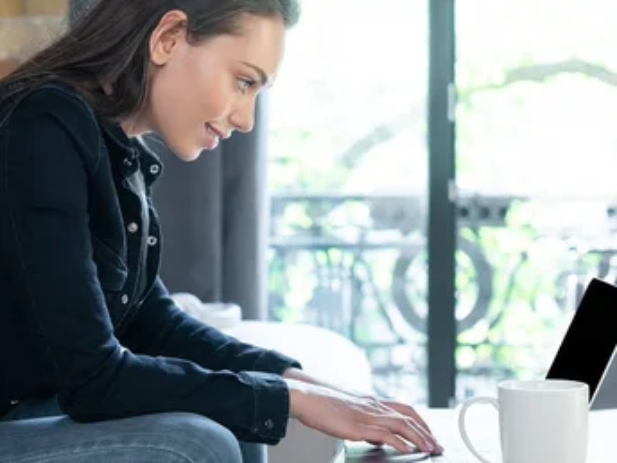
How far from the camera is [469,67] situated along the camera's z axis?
3661mm

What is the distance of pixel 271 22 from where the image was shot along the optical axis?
150 cm

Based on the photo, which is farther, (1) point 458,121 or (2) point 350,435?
(1) point 458,121

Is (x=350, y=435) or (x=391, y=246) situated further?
(x=391, y=246)

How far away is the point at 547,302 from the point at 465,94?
723 mm

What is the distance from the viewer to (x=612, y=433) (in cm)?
149

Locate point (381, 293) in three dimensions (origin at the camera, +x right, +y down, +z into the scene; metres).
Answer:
(0.22, 0.19, 3.91)

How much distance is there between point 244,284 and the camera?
10.8ft

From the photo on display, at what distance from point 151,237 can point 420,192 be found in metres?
2.20

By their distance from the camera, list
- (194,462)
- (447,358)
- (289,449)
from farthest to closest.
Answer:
1. (447,358)
2. (289,449)
3. (194,462)

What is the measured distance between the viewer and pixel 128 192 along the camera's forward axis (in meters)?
1.46

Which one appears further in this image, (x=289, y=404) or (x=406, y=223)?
(x=406, y=223)

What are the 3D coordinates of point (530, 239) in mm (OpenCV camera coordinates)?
(666, 24, 3899)

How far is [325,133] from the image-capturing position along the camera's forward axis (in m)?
3.71

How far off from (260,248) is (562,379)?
1.97 meters

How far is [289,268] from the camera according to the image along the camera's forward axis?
388 cm

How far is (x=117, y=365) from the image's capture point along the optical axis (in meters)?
1.28

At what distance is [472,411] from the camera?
1.70 meters

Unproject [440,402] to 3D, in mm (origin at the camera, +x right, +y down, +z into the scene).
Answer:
(361, 469, 3568)

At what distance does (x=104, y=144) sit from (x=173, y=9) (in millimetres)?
184

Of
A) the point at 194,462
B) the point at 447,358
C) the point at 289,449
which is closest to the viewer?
the point at 194,462

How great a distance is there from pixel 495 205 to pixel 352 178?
436 millimetres

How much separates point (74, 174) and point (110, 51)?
0.69 ft
